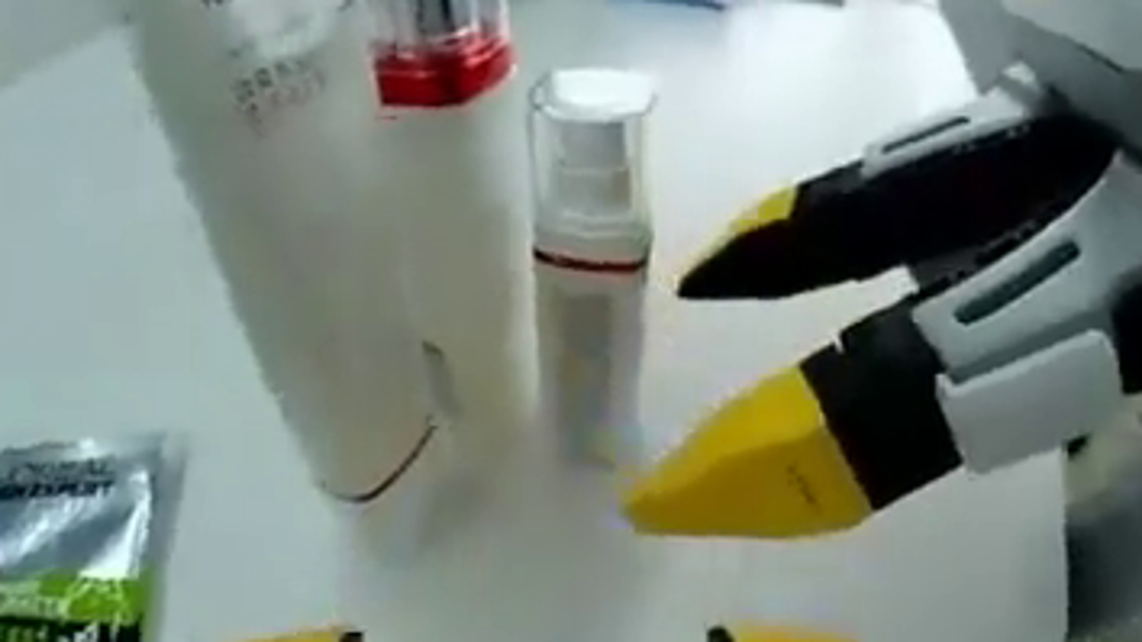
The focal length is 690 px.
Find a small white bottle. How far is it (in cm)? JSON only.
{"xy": [588, 114], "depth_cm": 14.5}
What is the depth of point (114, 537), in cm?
19.9
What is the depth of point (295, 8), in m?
0.11
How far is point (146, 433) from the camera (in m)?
0.24
